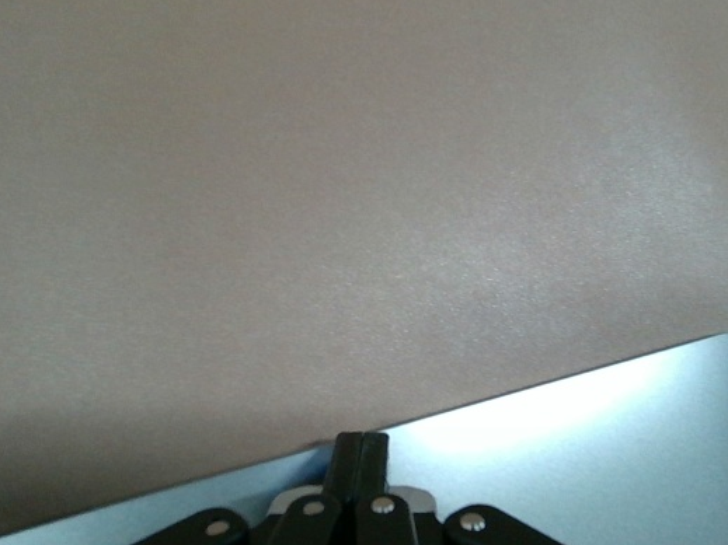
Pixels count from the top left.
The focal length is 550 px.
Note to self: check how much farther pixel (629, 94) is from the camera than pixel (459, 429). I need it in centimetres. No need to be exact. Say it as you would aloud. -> Three centimetres.
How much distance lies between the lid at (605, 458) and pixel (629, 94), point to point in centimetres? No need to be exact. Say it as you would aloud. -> Fourteen centimetres.
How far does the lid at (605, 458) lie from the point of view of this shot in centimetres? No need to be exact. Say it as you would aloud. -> Eighteen centimetres.
